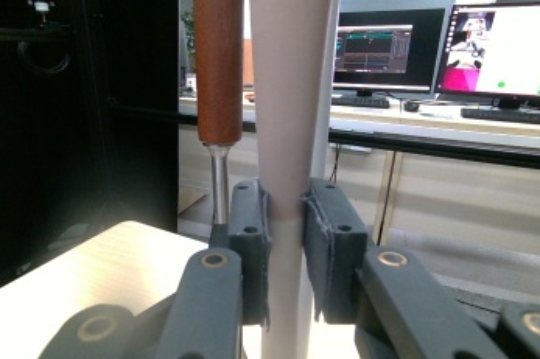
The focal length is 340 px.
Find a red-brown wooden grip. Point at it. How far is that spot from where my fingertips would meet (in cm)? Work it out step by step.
Where the fingertips would meet: at (280, 211), depth ≈ 11.2 cm
Red-brown wooden grip: at (210, 67), depth ≈ 15.7 cm
Forward = object depth - fingertip depth = 15.7 - 11.2 = 4.5 cm
Right of the fingertips ≈ -2.9 cm
Down from the fingertips ≈ -6.4 cm
Straight-line distance = sqrt(forward^2 + right^2 + down^2) = sqrt(4.5^2 + (-2.9)^2 + (-6.4)^2) = 8.3 cm
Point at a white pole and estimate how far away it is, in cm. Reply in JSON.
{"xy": [280, 76], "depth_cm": 8.1}
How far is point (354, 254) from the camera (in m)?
0.076
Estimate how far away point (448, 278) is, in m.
1.486
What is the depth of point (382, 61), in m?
1.522
